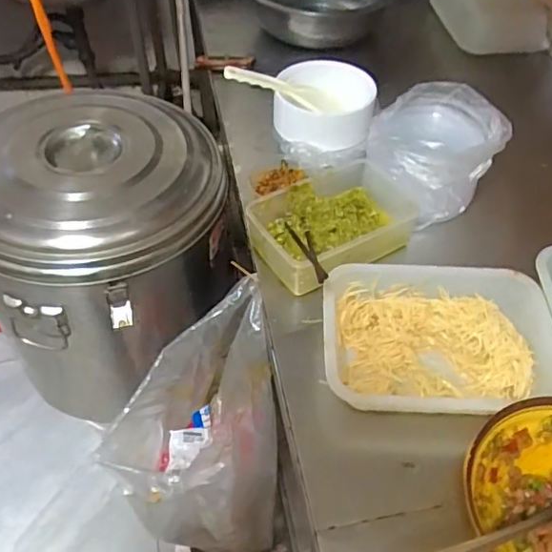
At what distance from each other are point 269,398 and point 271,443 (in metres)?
0.098

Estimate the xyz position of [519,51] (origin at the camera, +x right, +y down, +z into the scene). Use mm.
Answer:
(558, -514, 1271)

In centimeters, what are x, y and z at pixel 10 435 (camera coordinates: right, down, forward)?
(-70.0, 42.1, 147.7)

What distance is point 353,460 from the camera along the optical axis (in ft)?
2.196

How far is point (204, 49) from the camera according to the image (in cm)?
137.3

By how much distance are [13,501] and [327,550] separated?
3.509ft

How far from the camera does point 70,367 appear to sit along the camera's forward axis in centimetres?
97.1

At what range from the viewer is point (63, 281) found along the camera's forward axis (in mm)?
774

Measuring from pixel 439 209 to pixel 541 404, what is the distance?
0.354 meters

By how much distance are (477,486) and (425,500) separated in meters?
0.070

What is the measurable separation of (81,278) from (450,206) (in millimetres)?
562

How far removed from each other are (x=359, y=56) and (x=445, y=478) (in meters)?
0.994

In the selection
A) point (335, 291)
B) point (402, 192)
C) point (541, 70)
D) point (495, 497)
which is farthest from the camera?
point (541, 70)

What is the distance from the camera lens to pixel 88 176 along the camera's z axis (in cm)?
83.2

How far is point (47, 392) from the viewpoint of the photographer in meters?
1.097

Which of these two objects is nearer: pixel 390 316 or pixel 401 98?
pixel 390 316

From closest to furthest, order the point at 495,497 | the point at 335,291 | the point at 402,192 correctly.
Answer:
the point at 495,497 → the point at 335,291 → the point at 402,192

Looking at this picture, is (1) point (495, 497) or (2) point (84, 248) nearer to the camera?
(1) point (495, 497)

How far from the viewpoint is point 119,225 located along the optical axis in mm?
789

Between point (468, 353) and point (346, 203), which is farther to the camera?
point (346, 203)

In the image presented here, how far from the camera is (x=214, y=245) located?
0.900 m

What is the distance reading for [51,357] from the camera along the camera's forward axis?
96.5cm

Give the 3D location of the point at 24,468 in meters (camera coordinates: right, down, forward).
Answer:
(-0.635, 0.486, 1.410)
